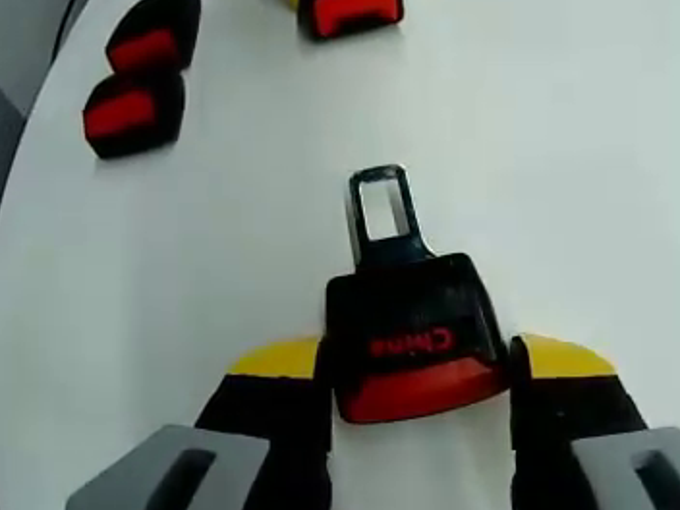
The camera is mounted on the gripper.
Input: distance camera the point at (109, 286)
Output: The camera is 0.160 m from the point at (109, 286).
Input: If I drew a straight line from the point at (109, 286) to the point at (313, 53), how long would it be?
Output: About 0.151 m.
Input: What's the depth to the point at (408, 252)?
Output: That's 0.138 m.
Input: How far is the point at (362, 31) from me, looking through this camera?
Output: Roughly 0.190 m from the viewpoint.
